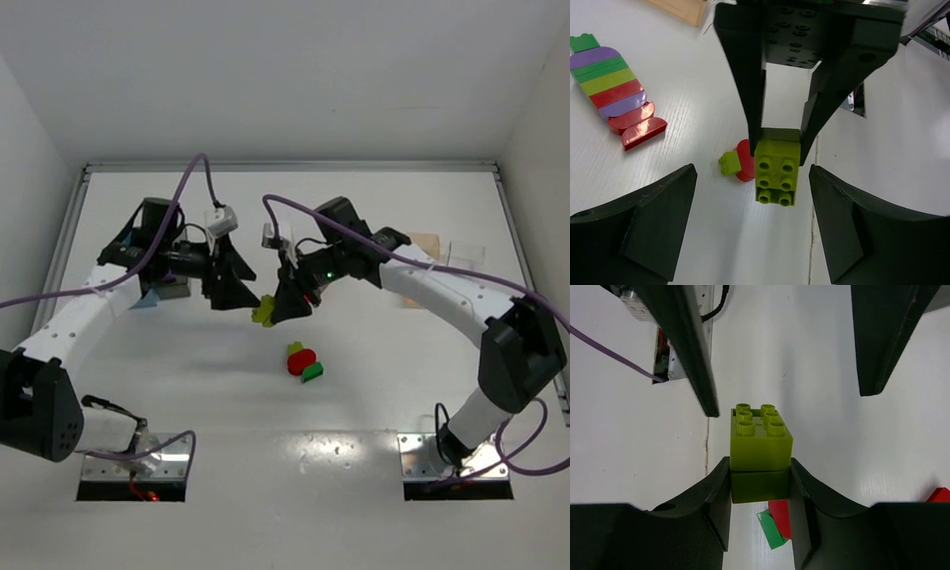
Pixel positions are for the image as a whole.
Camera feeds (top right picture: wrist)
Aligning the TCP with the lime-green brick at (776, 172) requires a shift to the right.
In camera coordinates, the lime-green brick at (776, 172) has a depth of 6.6 inches.
